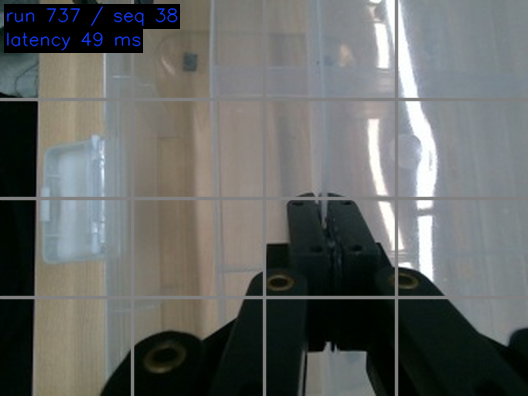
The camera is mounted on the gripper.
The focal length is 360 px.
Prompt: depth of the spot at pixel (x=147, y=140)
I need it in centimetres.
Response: approx. 29.4 cm

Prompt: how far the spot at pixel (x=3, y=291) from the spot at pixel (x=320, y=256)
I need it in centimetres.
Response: approx. 33.7 cm

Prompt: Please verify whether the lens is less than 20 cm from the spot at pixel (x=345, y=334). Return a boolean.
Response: true

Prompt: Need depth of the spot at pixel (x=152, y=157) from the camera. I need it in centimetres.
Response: approx. 29.3 cm

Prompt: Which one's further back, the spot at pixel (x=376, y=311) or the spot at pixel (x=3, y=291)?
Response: the spot at pixel (x=3, y=291)

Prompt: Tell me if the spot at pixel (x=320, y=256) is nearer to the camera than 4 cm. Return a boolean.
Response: false

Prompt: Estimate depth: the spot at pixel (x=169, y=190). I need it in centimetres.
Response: approx. 29.1 cm

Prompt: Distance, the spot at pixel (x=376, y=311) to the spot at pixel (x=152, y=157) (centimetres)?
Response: approx. 25.6 cm

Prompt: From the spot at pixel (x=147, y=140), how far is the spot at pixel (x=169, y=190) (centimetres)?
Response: approx. 4.4 cm

